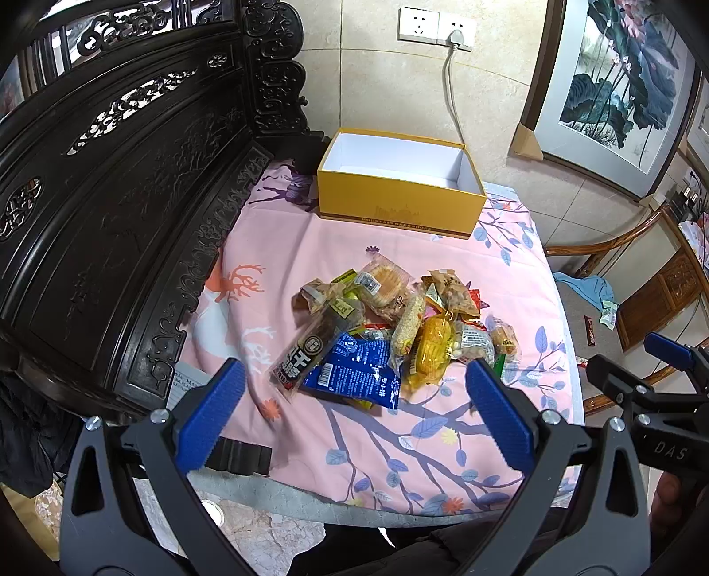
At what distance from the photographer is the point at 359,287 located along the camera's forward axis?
38.4cm

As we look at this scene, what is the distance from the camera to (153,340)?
0.969 feet

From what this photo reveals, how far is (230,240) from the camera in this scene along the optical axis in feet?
1.641

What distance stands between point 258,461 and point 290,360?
0.469 ft

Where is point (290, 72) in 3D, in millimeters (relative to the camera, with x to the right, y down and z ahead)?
(-137, -452, 450)

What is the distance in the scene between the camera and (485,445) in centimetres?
31.0

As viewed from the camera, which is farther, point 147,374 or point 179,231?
point 179,231

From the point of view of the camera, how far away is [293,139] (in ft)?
1.929

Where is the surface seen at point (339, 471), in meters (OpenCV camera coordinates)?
(-0.017, 0.232, 0.275)

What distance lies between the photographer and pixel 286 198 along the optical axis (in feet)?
1.989

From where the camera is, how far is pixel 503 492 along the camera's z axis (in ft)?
0.850

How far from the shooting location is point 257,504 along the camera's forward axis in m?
0.255

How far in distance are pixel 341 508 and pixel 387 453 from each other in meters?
0.102

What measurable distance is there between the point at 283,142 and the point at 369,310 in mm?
472

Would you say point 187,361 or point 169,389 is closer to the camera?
point 169,389

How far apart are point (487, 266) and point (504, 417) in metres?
0.490

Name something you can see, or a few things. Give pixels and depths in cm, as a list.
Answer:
- dark bar (306, 350): 34.3 cm
- blue packet (355, 372): 33.1 cm

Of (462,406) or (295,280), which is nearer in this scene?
(462,406)
